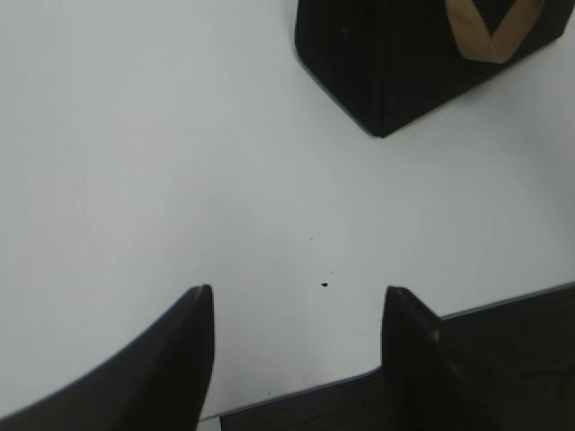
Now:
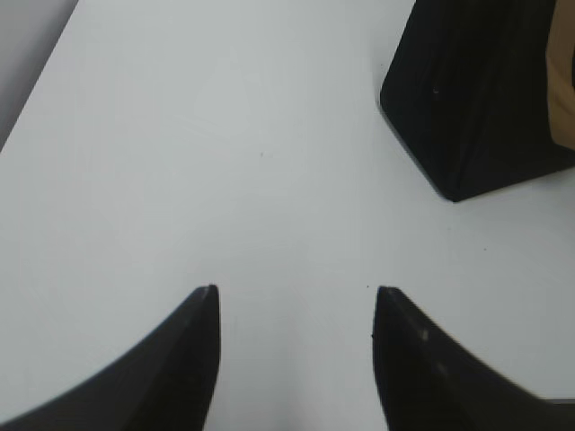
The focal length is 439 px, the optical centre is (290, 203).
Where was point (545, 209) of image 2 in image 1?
[470, 126]
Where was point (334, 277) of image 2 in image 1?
[278, 239]
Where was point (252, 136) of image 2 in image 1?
[171, 112]
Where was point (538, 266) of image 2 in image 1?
[470, 183]
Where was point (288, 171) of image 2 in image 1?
[215, 142]
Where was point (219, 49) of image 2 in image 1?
[120, 26]
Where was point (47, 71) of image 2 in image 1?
out of view
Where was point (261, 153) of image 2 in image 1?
[184, 129]
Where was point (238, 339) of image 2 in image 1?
hidden
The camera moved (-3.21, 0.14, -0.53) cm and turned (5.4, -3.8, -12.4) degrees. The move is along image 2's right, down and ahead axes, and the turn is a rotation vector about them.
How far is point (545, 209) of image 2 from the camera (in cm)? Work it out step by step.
Same point in image 1: (470, 126)
Lens distortion: small
Without the rotation = (470, 126) rotated by (-5.4, 3.8, 12.4) degrees = (512, 210)
Parallax in x = 512 - 545 = -33 px
Pixels from centre = 512 - 290 = 222 px
Depth = (focal length * move right - pixels from centre * move ahead) / parallax = (439 * (-3.21) - 222 * (-0.53)) / (-33) = (-1409.19 - (-117.66)) / (-33) = -1291.53 / (-33) = 39.1 cm
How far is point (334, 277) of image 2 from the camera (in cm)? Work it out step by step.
Same point in image 1: (278, 239)
Lens distortion: small
Without the rotation = (278, 239) rotated by (-5.4, 3.8, 12.4) degrees = (295, 280)
Parallax in x = 295 - 334 = -39 px
Pixels from centre = 295 - 290 = 5 px
Depth = (focal length * move right - pixels from centre * move ahead) / parallax = (439 * (-3.21) - 5 * (-0.53)) / (-39) = (-1409.19 - (-2.65)) / (-39) = -1406.54 / (-39) = 36.1 cm
